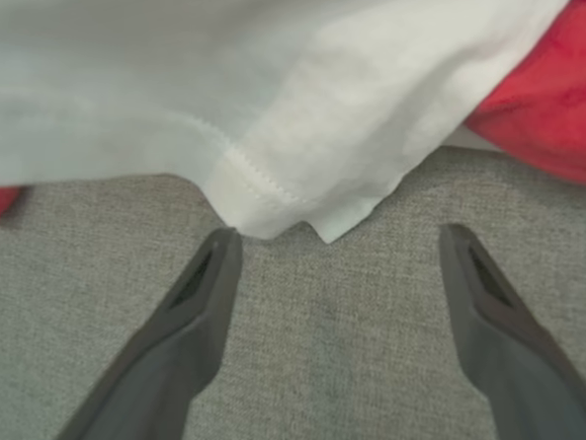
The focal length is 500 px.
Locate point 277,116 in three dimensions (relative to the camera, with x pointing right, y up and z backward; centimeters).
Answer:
(-0.4, 2.5, -12.1)

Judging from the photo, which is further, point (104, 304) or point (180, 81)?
point (104, 304)

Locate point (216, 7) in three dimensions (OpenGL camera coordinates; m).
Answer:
(-0.016, 0.043, -0.100)

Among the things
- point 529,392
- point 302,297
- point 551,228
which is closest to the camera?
point 529,392

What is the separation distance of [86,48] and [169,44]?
0.02 meters

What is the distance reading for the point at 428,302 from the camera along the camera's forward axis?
13.4 centimetres

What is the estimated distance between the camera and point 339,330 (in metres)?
0.14

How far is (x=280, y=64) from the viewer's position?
0.12m

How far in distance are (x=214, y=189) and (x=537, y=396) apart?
3.55 inches

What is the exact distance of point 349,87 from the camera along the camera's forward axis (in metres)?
0.11

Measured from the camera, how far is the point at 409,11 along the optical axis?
10.6 centimetres

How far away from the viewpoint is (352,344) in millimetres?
142

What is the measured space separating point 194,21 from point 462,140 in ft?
0.25

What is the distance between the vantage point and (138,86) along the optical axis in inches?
4.24

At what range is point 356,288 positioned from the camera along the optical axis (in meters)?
0.14

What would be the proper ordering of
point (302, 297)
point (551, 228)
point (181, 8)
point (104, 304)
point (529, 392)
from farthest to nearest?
point (104, 304)
point (302, 297)
point (551, 228)
point (181, 8)
point (529, 392)

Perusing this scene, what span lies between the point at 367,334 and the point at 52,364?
12.7cm

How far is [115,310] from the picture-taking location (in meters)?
0.18

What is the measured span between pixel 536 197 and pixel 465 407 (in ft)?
0.19

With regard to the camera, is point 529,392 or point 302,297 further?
point 302,297

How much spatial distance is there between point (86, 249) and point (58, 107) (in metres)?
0.11

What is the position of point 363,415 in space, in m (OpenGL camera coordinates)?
(0.020, -0.054, -0.139)

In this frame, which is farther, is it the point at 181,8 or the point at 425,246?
the point at 425,246
